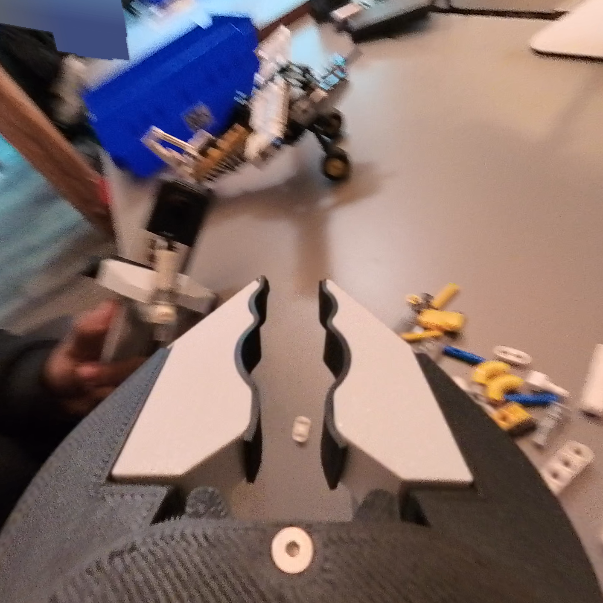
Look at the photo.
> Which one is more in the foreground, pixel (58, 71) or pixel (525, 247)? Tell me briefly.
Pixel (525, 247).
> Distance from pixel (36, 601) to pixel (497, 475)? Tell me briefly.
Close to 7.6 cm.
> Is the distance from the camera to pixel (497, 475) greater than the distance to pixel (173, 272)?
Nope
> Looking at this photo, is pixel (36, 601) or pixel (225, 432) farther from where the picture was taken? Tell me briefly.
Looks like pixel (225, 432).
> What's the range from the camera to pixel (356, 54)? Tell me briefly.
It's 37.8 cm away.
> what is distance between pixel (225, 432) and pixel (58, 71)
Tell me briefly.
My estimate is 266.0 cm.
